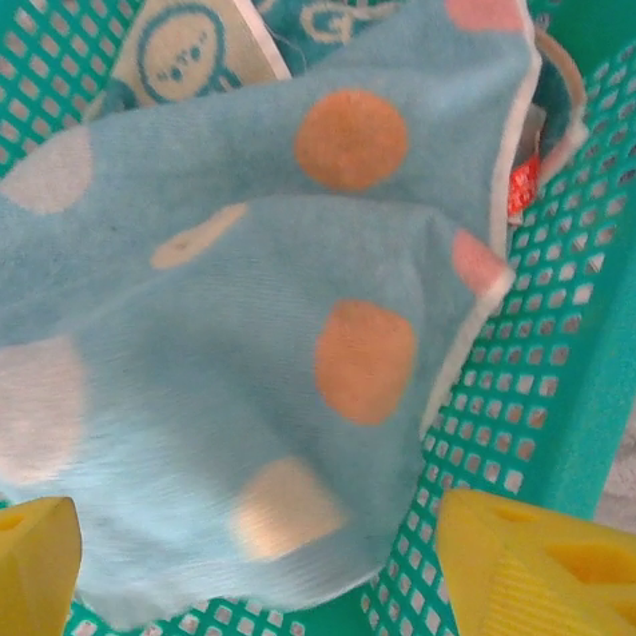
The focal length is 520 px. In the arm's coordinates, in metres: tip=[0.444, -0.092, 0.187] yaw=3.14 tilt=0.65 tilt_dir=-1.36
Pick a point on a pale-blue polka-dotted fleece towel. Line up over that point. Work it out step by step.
Pale-blue polka-dotted fleece towel: pixel (199, 326)
Going straight down, the gripper lands at: (294, 479)
Error right in the image ≈ -0.027 m
Error up in the image ≈ 0.048 m
Image right, in the arm's axes = (cos(yaw), sin(yaw)) = (cos(3.14), sin(3.14)) = (-1.000, 0.002)
Image up, in the arm's axes = (-sin(yaw), cos(yaw)) = (-0.002, -1.000)
Move = error right × image right + error up × image up = -0.027 × (-1.000, 0.002) + 0.048 × (-0.002, -1.000) = (0.027, -0.048) m
Target = tip + move = (0.444, -0.092) + (0.027, -0.048) = (0.471, -0.140) m
Length of the move = √(0.027² + (-0.048)²) = 0.055 m
Already lined up (within 0.02 m)? 0.055 ≥ 0.02, so no
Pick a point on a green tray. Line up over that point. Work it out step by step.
Green tray: pixel (528, 426)
Going straight down, the gripper lands at: (294, 479)
Error right in the image ≈ 0.073 m
Error up in the image ≈ 0.014 m
Image right, in the arm's axes = (cos(yaw), sin(yaw)) = (cos(3.14), sin(3.14)) = (-1.000, 0.002)
Image up, in the arm's axes = (-sin(yaw), cos(yaw)) = (-0.002, -1.000)
Move = error right × image right + error up × image up = 0.073 × (-1.000, 0.002) + 0.014 × (-0.002, -1.000) = (-0.073, -0.014) m
Target = tip + move = (0.444, -0.092) + (-0.073, -0.014) = (0.371, -0.106) m
Length of the move = √((-0.073)² + (-0.014)²) = 0.074 m
Already lined up (within 0.02 m)? 0.074 ≥ 0.02, so no
